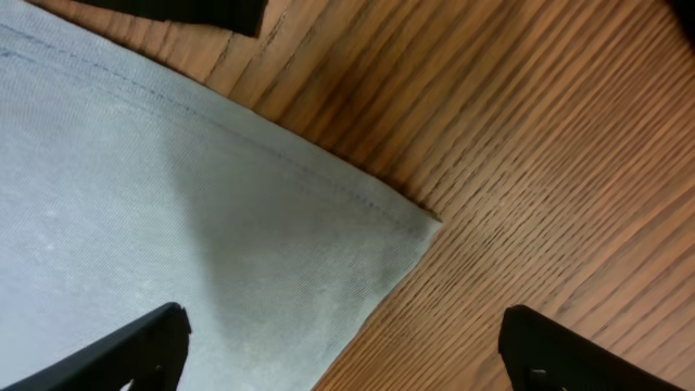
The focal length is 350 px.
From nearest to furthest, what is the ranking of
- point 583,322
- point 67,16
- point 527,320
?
point 527,320 < point 67,16 < point 583,322

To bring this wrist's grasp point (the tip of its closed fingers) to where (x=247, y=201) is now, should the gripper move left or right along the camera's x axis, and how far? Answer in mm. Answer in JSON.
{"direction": "left", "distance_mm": 35}

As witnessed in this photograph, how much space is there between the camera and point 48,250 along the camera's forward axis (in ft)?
0.442

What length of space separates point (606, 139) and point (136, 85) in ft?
0.525

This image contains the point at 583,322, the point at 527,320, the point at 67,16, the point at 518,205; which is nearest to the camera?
the point at 527,320

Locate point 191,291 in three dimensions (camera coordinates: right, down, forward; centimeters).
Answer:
(-6.2, 4.0, 14.2)

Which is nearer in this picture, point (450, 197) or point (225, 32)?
point (225, 32)

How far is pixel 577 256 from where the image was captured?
0.139 m

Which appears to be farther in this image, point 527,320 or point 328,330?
point 328,330

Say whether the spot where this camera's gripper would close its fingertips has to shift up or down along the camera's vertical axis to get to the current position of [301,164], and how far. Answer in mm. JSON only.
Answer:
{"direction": "up", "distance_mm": 45}

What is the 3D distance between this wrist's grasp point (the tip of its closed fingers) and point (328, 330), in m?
0.059

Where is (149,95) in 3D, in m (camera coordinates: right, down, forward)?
(-0.064, -0.032, 0.114)

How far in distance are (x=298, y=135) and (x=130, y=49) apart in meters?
0.059

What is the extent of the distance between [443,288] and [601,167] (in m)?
0.073

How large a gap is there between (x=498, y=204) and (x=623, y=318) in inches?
3.28

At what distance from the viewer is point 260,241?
134 millimetres

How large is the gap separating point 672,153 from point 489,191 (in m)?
0.066

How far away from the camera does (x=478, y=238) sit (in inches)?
5.34

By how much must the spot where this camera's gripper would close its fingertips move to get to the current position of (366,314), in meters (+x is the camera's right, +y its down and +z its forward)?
(0.009, 0.015, 0.051)

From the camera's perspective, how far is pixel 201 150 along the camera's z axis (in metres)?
0.121

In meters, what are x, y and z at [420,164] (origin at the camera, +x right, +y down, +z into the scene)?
(0.027, -0.010, 0.125)

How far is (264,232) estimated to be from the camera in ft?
0.436

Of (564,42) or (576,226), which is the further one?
(576,226)

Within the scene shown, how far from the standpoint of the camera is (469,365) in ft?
0.522

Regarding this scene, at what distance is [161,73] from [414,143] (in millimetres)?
86

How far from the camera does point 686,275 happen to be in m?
0.143

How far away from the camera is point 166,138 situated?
119 mm
